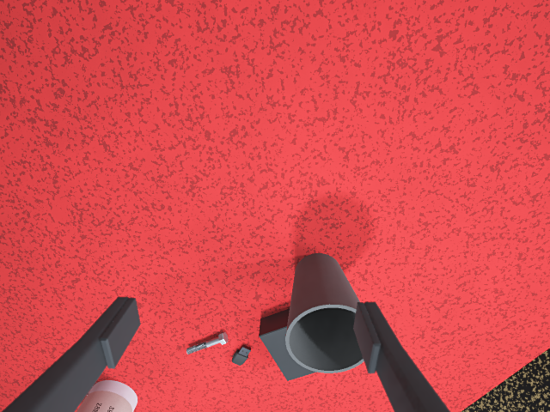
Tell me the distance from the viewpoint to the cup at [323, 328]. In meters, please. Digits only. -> 0.284
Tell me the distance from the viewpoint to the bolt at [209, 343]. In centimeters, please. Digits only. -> 35.3
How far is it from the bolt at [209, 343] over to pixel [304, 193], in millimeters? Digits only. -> 221
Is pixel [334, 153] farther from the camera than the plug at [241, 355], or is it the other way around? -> plug at [241, 355]
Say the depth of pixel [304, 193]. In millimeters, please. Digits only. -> 289
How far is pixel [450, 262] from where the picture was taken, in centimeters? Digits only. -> 31.3
